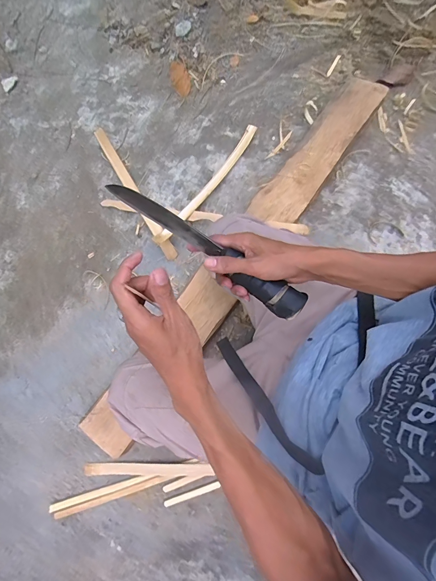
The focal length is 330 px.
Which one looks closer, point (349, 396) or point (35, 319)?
point (349, 396)

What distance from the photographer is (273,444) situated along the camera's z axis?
0.48m

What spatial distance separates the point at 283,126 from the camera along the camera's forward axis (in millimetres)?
906

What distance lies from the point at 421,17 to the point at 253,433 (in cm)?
124.0

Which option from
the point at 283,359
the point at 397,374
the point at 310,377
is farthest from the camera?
the point at 283,359

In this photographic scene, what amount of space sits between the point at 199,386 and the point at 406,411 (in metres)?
0.19

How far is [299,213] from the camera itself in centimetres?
80.0

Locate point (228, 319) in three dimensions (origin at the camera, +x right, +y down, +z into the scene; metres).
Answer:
(0.027, 0.070, 0.795)

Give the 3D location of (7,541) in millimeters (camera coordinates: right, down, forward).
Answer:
(-457, 545, 713)

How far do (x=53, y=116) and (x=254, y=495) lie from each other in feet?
3.42

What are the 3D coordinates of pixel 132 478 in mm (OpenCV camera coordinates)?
(-190, 417, 728)

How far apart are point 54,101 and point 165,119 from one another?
320 mm

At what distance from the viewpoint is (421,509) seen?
0.22 metres

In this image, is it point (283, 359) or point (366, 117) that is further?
point (366, 117)

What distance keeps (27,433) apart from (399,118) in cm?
124.7

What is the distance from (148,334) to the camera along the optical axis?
330 millimetres

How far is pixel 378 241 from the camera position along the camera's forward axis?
2.758 ft

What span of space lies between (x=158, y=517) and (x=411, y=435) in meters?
0.67

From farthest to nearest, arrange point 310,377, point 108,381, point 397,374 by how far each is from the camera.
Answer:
1. point 108,381
2. point 310,377
3. point 397,374

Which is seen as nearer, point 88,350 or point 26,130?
point 88,350

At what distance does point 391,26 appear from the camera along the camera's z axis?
3.158 ft

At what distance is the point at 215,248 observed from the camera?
1.449 feet

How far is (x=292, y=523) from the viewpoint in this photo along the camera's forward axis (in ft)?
1.04
